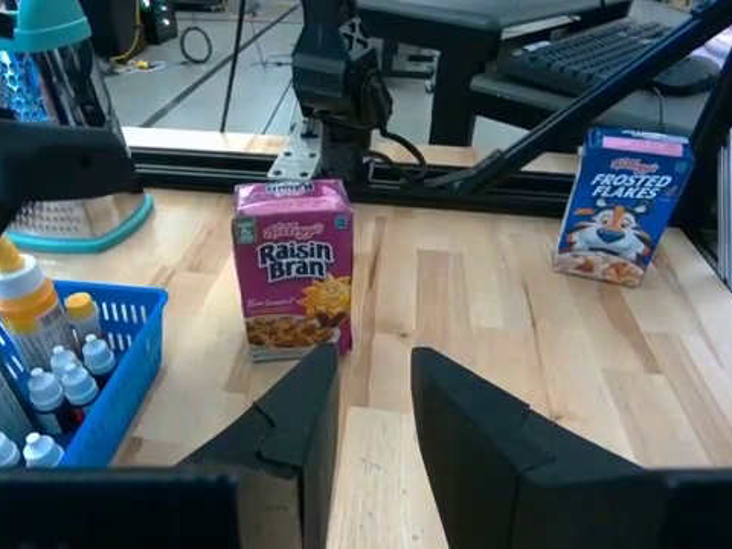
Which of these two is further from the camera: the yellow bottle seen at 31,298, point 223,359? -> That would be point 223,359.
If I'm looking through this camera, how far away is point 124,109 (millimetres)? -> Its depth is about 3050 mm.
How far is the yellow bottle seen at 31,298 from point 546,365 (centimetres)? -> Somewhere around 34.5 cm.
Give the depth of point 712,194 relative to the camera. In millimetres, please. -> 498 mm or so.
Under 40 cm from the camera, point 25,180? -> Yes
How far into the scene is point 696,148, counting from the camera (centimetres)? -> It's roughly 49.6 cm from the lens.
